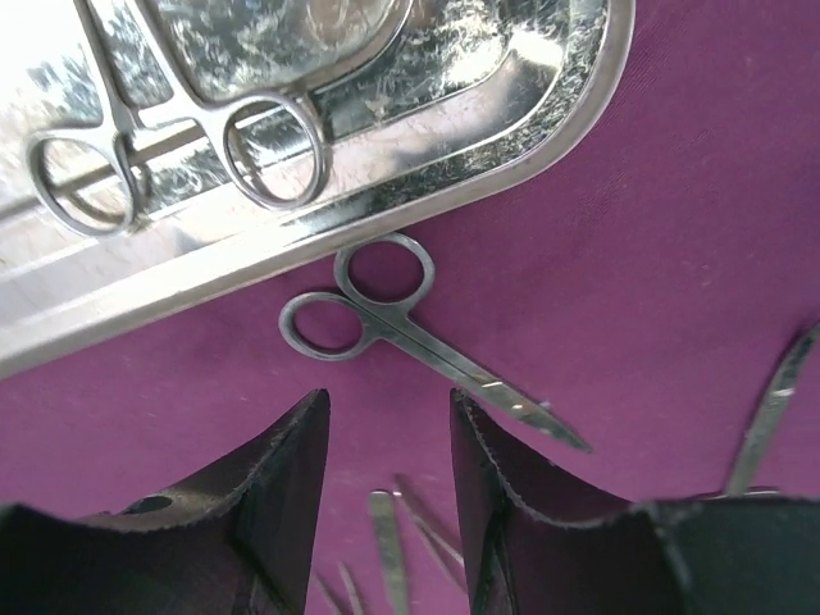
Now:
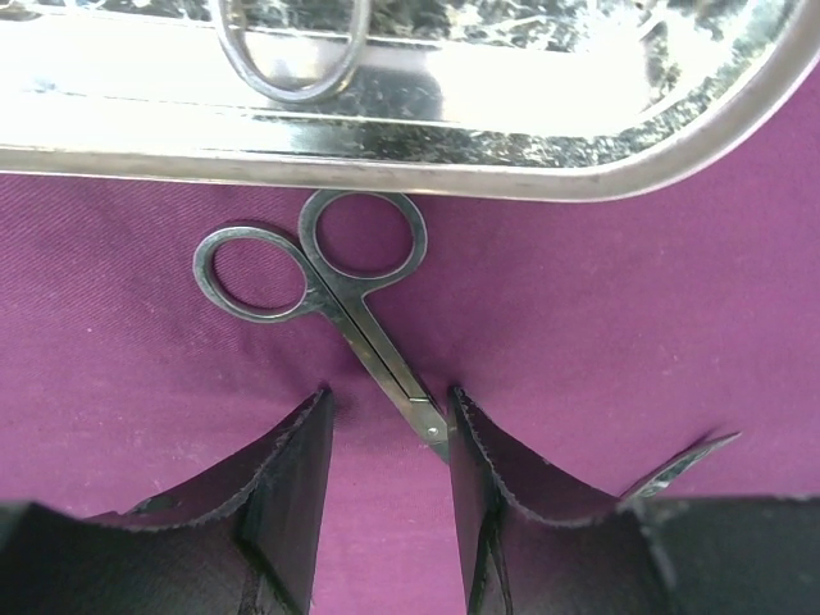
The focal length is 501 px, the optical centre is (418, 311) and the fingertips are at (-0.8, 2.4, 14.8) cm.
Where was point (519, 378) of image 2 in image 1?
[567, 334]
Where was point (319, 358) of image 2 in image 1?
[399, 372]
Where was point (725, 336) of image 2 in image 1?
[746, 229]
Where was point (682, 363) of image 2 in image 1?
[716, 269]
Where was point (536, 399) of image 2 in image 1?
[594, 347]
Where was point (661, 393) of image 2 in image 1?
[715, 304]
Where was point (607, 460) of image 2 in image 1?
[707, 382]
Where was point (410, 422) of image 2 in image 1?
[497, 401]
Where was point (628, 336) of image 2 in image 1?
[646, 264]
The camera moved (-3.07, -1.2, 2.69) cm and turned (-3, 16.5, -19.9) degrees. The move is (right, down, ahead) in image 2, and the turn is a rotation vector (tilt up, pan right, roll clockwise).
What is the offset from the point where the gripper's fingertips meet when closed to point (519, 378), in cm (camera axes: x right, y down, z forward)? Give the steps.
In image 1: (567, 334)
Lens distortion: small
Corrected for the turn = (567, 334) rotated by (3, -16.5, 19.9) degrees = (410, 331)
Disparity in x = 410 - 519 = -109 px
Pixels from centre = 410 - 418 = -8 px
Depth = (focal length * move right - pixels from centre * move ahead) / disparity = (501 * (-3.07) - (-8) * 2.69) / (-109) = (-1538.07 - (-21.52)) / (-109) = -1516.55 / (-109) = 13.9 cm
Right of the camera = (x - centre x) * depth / focal length = (519 - 418) * 13.9 / 501 = 2.8 cm
Down from the camera = (y - centre y) * depth / focal length = (378 - 311) * 13.9 / 501 = 1.9 cm
Offset = (right, down, depth) - fingertips = (2.8, 1.9, 13.9) - (-0.8, 2.4, 14.8) = (3.6, -0.5, -0.9) cm
Between the fingers? maybe
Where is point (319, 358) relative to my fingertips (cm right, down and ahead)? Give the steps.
In image 1: (399, 372)
Lens distortion: small
Corrected for the turn = (399, 372) rotated by (3, -16.5, 19.9) degrees = (235, 312)
Disparity in x = 235 - 319 = -84 px
Pixels from centre = 235 - 418 = -183 px
Depth = (focal length * move right - pixels from centre * move ahead) / disparity = (501 * (-3.07) - (-183) * 2.69) / (-84) = (-1538.07 - (-492.27)) / (-84) = -1045.8 / (-84) = 12.4 cm
Right of the camera = (x - centre x) * depth / focal length = (319 - 418) * 12.4 / 501 = -2.5 cm
Down from the camera = (y - centre y) * depth / focal length = (358 - 311) * 12.4 / 501 = 1.2 cm
Offset = (right, down, depth) - fingertips = (-2.5, 1.2, 12.4) - (-0.8, 2.4, 14.8) = (-1.7, -1.2, -2.4) cm
Between the fingers? no
